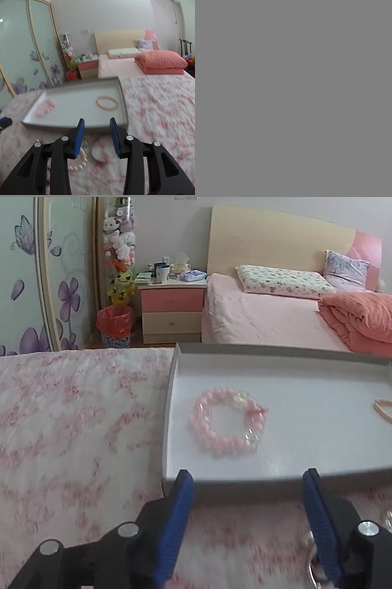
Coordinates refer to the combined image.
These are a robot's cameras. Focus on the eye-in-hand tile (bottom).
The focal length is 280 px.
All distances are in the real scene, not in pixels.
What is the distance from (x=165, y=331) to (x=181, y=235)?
0.764m

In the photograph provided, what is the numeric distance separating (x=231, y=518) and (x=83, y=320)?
77.85 inches

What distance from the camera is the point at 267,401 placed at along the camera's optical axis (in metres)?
0.306

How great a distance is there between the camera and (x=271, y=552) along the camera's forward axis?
0.167 m

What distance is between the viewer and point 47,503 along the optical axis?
197mm

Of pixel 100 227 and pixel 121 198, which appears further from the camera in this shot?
pixel 100 227

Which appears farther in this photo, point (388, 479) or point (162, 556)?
point (388, 479)

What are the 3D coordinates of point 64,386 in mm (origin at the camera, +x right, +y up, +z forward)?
(-170, 10, 331)

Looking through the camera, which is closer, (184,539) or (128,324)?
(184,539)

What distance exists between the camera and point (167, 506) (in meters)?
0.091

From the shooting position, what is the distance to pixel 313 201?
169.1 cm

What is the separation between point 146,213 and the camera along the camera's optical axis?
1.782m

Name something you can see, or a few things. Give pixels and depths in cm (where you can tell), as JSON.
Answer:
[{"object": "chunky pink bead bracelet", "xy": [225, 424]}, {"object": "folded salmon duvet", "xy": [386, 326], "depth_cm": 98.3}, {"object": "pink nightstand", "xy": [171, 308], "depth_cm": 188.3}]

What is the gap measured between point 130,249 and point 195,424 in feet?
6.312

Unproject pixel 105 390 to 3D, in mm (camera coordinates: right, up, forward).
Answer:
(-109, 4, 325)

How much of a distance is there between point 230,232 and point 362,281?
113.7 centimetres

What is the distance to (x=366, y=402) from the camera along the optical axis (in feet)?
1.005

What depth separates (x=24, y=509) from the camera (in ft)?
0.620
